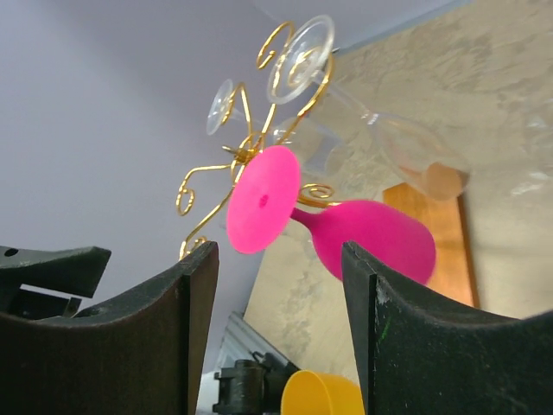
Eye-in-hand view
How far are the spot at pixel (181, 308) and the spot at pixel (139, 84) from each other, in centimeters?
about 73.5 cm

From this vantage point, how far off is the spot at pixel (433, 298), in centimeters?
about 8.4 cm

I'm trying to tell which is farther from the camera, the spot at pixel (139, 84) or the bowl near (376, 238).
the spot at pixel (139, 84)

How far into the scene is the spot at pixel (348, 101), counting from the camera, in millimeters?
about 757 mm

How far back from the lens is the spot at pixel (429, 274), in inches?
about 11.3 in

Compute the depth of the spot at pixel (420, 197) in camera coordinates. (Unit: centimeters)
about 50.8 cm

